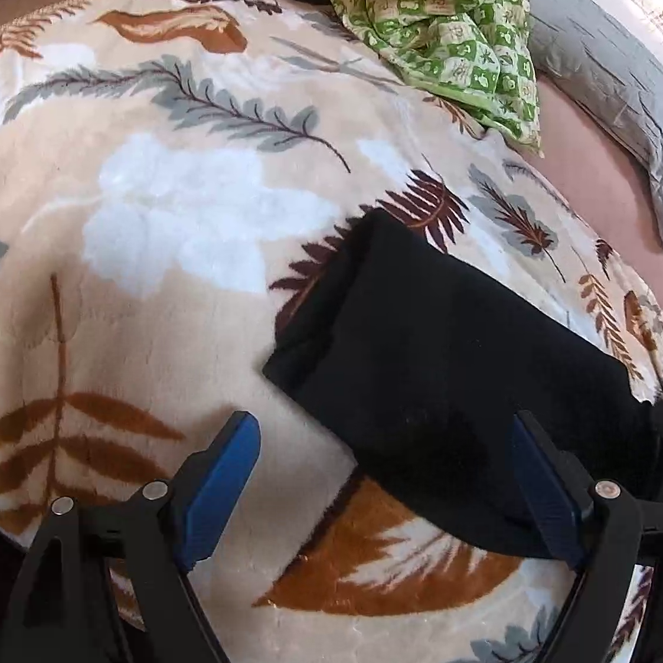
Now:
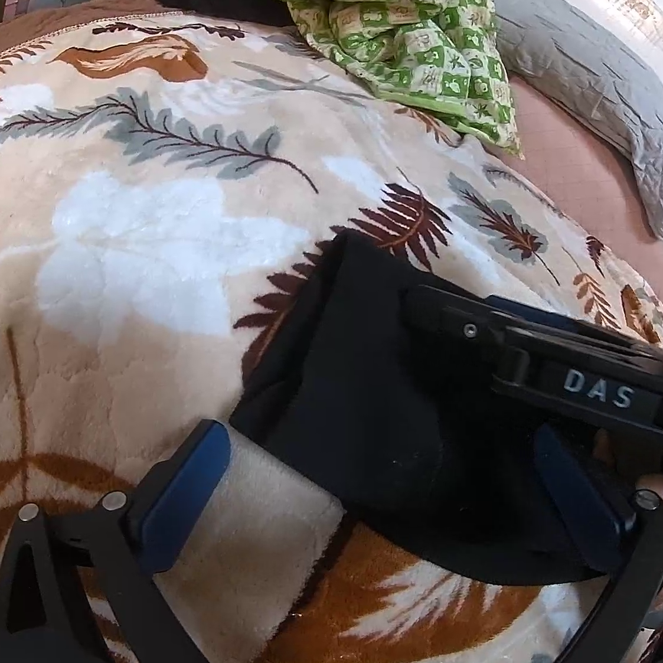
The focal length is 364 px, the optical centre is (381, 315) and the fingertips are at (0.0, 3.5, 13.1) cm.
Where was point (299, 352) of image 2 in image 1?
[329, 315]
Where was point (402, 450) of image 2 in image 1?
[412, 413]
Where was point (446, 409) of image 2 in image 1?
[453, 381]
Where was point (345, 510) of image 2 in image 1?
[357, 462]
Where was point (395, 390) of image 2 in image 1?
[410, 358]
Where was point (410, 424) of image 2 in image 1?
[420, 390]
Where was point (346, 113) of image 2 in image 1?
[379, 99]
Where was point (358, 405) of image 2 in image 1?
[377, 368]
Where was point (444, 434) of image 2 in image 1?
[450, 403]
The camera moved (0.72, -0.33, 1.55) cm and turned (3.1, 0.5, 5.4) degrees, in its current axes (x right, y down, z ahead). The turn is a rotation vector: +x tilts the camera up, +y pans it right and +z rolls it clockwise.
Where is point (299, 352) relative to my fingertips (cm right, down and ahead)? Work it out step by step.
In image 1: (329, 315)
Lens distortion: small
Without the rotation = (329, 315) rotated by (-3.1, -0.5, -5.4) degrees = (327, 340)
Disparity in x = 327 - 299 = 28 px
Pixels from centre = 327 - 381 = -54 px
Depth = (focal length · move right - pixels from centre · move ahead) / disparity = (364 · 0.72 - (-54) · 1.55) / 28 = (262.08 - (-83.7)) / 28 = 345.78 / 28 = 12.3 cm
Right of the camera = (x - centre x) · depth / focal length = (299 - 381) · 12.3 / 364 = -2.8 cm
Down from the camera = (y - centre y) · depth / focal length = (352 - 315) · 12.3 / 364 = 1.3 cm
Offset = (right, down, depth) - fingertips = (-2.8, 1.3, 12.3) - (0.0, 3.5, 13.1) = (-2.8, -2.2, -0.8) cm
Between the fingers? no
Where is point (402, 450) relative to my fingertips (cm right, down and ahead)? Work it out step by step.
In image 1: (412, 413)
Lens distortion: too large to triangulate
Depth by eye ≈ 12.2 cm
Right of the camera ≈ 0.8 cm
Down from the camera ≈ 4.8 cm
Offset = (right, down, depth) - fingertips = (0.8, 4.8, 12.2) - (0.0, 3.5, 13.1) = (0.8, 1.3, -0.9) cm
Between the fingers? maybe
